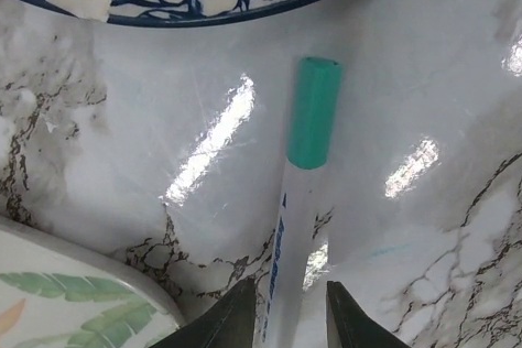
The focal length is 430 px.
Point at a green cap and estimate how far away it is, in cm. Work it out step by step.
Position in the image: (319, 74)
Endpoints: (306, 168), (321, 58)
Size in the image = √((321 − 306)² + (168 − 58)²) = 111 px
True size ≈ 3.1 cm
Distance = focal length × true size ÷ size in the image = 430 × 3.1 ÷ 111 = 12.0 cm
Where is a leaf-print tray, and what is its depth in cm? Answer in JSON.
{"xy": [37, 298], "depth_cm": 17.0}
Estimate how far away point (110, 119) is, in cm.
13.7
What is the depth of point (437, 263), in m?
0.157
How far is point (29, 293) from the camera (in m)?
0.169
